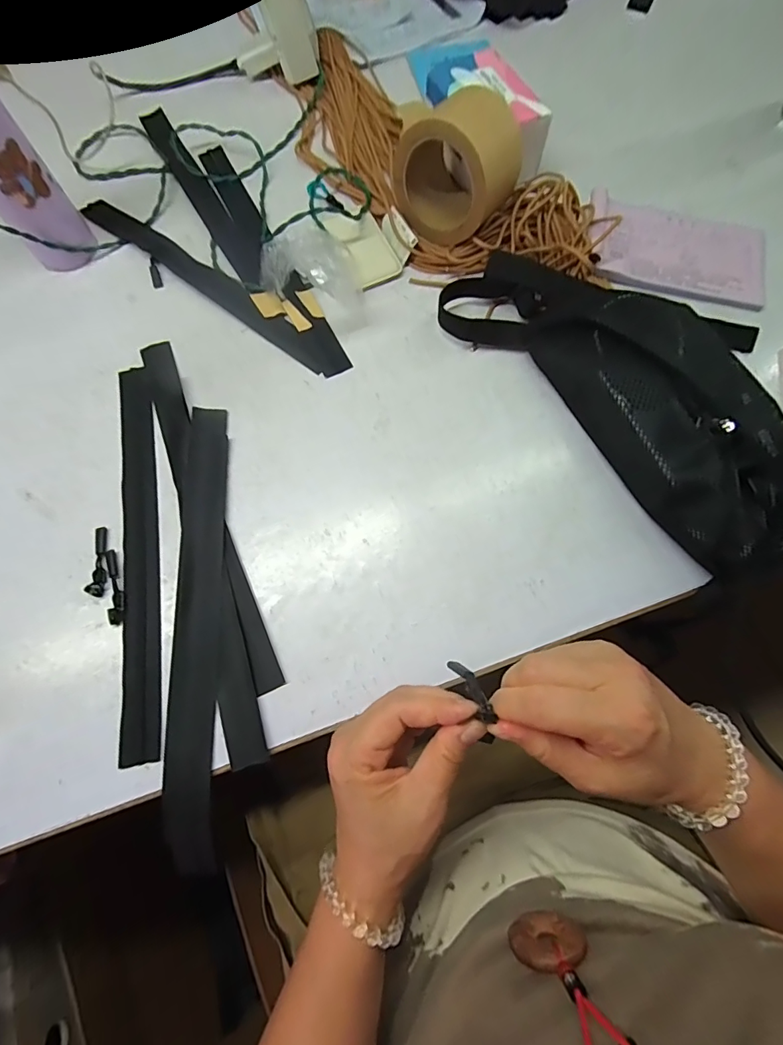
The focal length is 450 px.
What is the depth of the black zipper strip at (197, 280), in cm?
47.6
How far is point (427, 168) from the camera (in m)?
0.40
